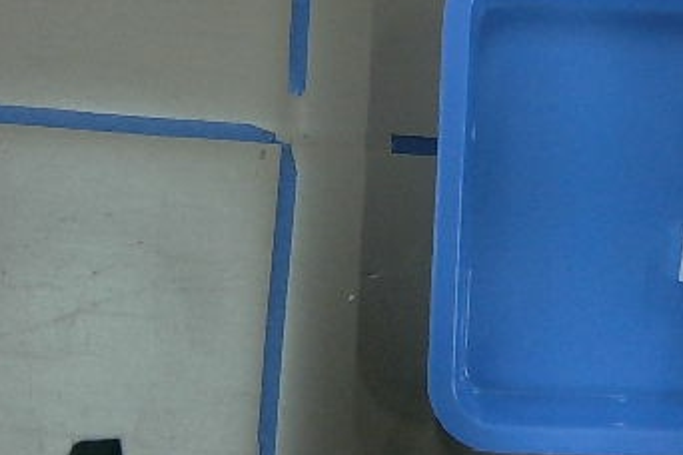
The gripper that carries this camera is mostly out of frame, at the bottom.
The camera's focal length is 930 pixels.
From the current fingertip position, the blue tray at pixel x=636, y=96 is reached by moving 15 cm to the right, 3 cm up and 37 cm forward.
